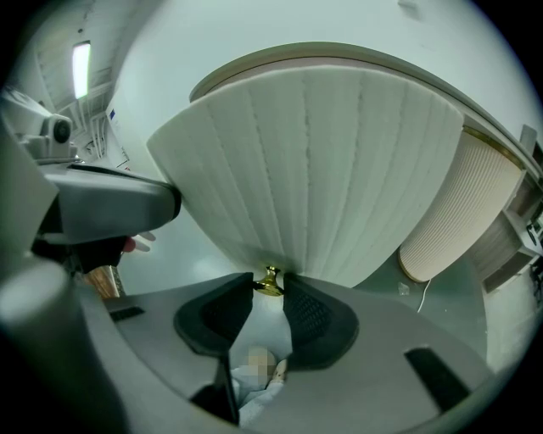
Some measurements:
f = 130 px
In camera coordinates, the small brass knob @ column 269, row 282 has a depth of 10.7 cm.
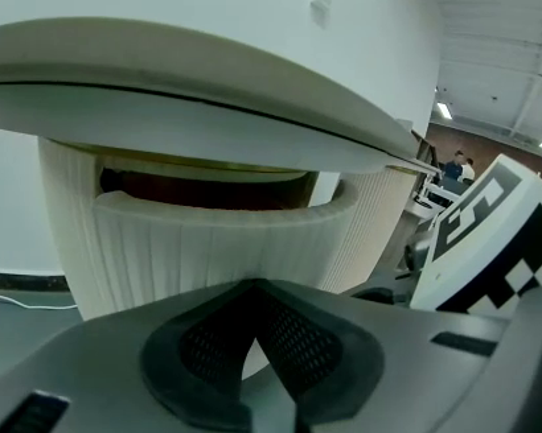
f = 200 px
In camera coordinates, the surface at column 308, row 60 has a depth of 66.7 cm.
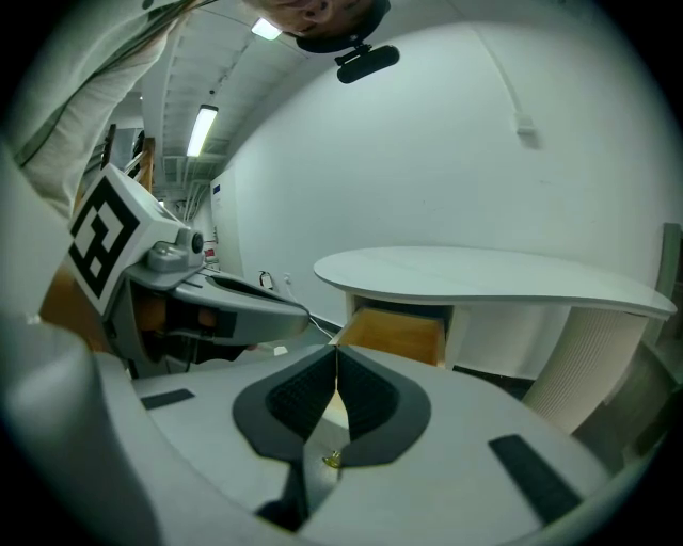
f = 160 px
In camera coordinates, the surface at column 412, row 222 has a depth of 76.3 cm.
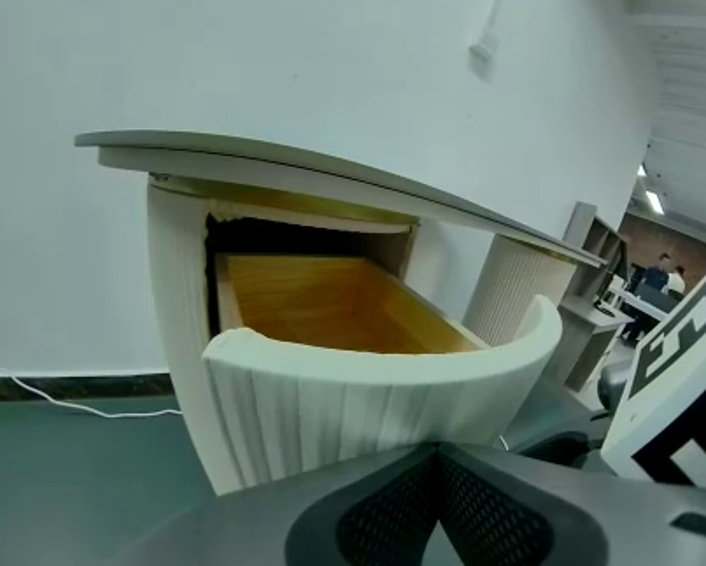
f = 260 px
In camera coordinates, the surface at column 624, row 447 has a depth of 4.1 cm.
